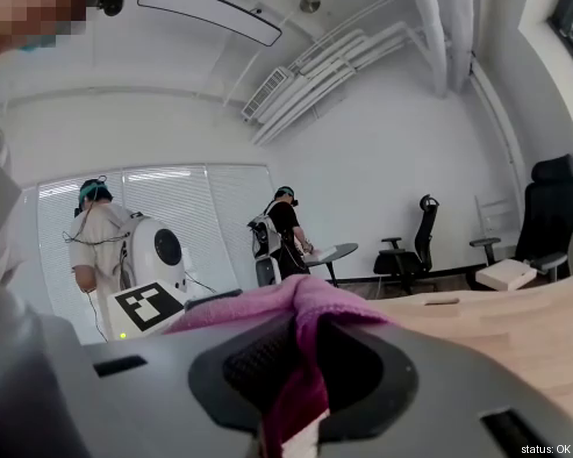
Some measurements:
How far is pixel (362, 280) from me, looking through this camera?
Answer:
7.5 ft
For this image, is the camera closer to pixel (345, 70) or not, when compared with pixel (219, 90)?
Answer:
Yes
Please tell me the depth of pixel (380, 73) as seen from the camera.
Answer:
5.0 ft
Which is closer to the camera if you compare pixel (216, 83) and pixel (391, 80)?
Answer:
Pixel (391, 80)
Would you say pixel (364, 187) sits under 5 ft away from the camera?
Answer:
No
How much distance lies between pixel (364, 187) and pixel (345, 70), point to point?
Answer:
4.8 ft
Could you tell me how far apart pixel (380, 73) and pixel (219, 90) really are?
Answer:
7.4 ft
